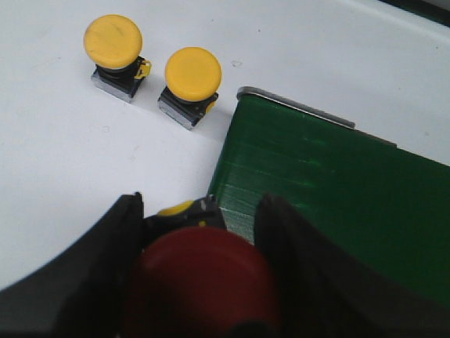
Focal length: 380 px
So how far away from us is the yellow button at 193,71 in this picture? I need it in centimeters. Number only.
25.5
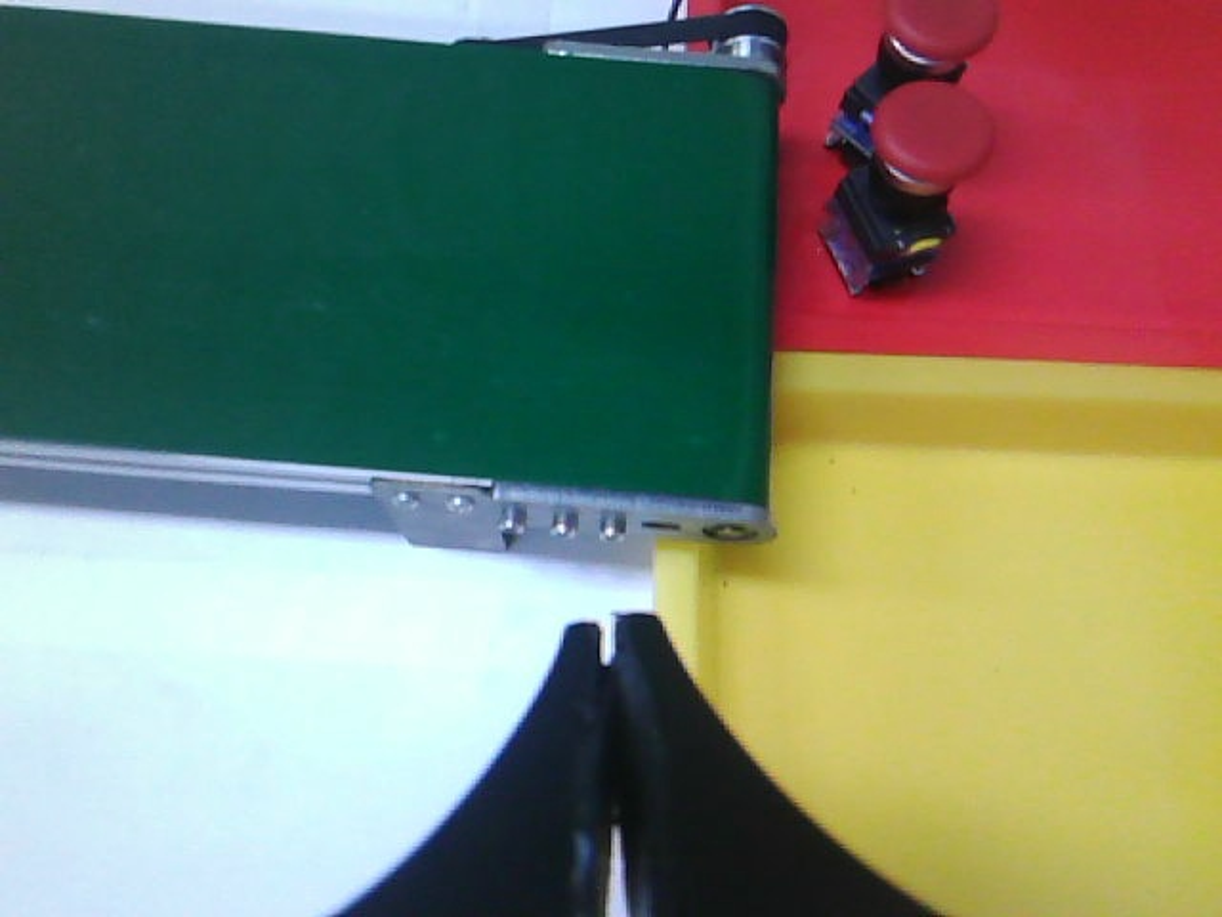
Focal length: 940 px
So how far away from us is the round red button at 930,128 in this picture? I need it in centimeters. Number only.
29.2
